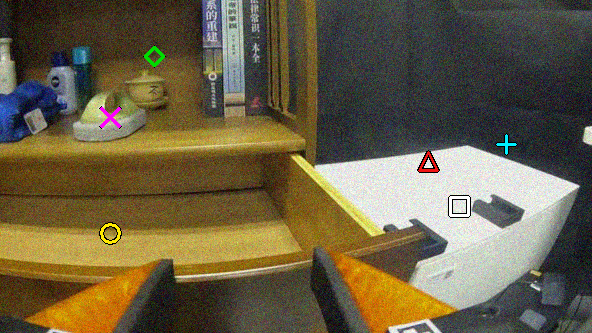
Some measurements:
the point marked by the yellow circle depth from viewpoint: 14.0 inches
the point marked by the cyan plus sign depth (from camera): 38.7 inches
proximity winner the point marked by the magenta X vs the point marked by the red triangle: the point marked by the magenta X
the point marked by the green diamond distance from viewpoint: 24.1 inches
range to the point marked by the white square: 19.4 inches
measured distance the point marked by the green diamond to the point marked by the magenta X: 13.1 inches
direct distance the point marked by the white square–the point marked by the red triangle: 10.2 inches
